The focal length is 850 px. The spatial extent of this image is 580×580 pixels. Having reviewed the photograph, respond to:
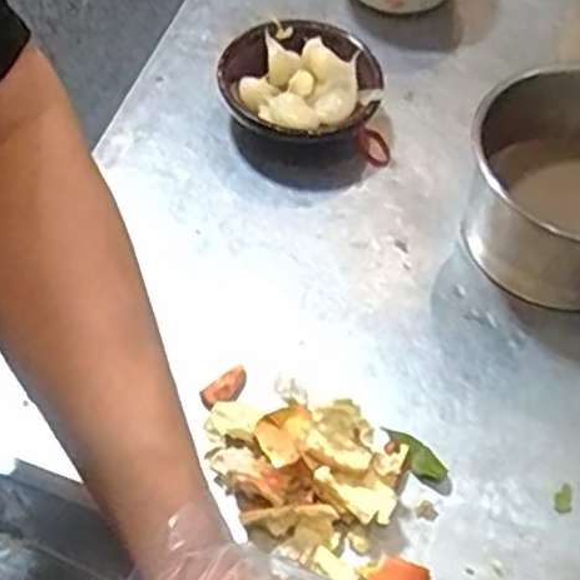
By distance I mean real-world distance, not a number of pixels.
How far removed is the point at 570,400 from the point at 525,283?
0.280 feet

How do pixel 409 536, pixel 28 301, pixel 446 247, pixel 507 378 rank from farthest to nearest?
1. pixel 446 247
2. pixel 507 378
3. pixel 409 536
4. pixel 28 301

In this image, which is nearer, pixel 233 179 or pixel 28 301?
pixel 28 301

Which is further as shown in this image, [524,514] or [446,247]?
[446,247]

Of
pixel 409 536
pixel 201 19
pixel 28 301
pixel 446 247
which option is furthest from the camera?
pixel 201 19

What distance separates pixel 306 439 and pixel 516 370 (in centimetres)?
16.1

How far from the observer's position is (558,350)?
56.8 cm

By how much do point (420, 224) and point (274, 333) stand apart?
0.143 m

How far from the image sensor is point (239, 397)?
52.5cm

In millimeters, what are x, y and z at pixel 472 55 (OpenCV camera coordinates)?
(151, -193, 735)

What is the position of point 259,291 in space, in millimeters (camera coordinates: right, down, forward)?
(-21, 1, 576)

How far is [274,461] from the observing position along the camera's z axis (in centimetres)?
47.3

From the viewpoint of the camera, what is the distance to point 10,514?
0.445 m

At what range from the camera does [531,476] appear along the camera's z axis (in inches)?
19.80

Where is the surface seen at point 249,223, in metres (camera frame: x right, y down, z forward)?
(-0.029, -0.047, 0.613)

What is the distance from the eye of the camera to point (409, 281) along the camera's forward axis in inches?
23.25

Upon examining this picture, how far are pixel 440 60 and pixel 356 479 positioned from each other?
0.403 m

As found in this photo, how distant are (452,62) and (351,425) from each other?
38.2 centimetres

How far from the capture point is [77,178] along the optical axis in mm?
342

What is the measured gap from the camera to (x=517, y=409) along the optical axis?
0.531 m

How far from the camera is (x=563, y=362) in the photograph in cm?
55.3

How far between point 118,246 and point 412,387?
0.255 metres
